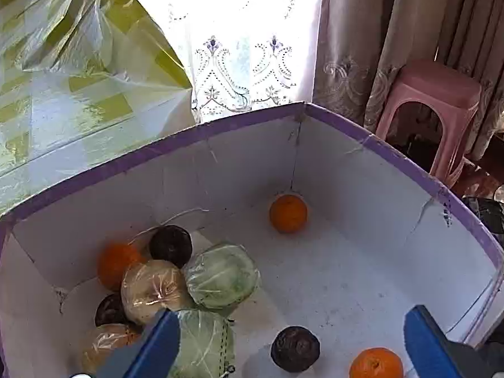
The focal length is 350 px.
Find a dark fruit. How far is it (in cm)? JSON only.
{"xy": [295, 346], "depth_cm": 25.6}
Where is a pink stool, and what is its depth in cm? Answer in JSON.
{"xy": [452, 94], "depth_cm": 97.0}
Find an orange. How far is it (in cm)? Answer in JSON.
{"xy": [377, 372], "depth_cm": 23.5}
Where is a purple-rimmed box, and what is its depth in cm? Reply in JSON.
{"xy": [386, 241], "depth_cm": 32.3}
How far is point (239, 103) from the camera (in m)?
1.18
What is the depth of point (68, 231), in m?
0.25
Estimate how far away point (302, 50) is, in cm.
108.9
